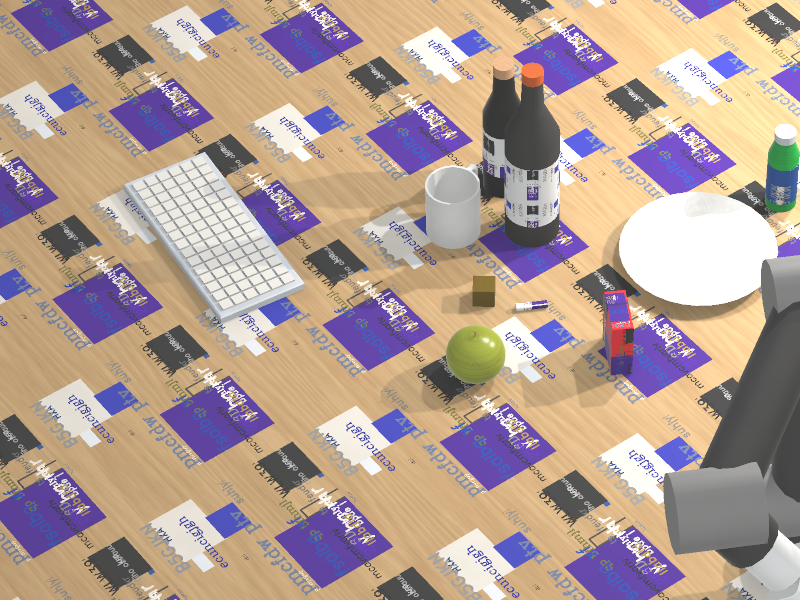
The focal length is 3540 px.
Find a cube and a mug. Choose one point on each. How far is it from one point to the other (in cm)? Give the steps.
Cube: at (483, 291), depth ≈ 482.5 cm
Mug: at (453, 206), depth ≈ 486.3 cm
Difference across the image ≈ 12.4 cm
Depth difference = 486.3 − 482.5 = 3.8 cm
Total distance = √(difference across the image² + depth difference²) = √(12.4² + 3.8²) = 13.0 cm
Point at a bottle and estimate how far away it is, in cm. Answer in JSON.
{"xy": [782, 170], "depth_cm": 489.7}
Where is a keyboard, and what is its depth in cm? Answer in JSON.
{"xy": [213, 237], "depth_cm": 492.7}
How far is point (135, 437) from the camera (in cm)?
470.0
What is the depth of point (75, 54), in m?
5.22
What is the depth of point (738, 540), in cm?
402.3
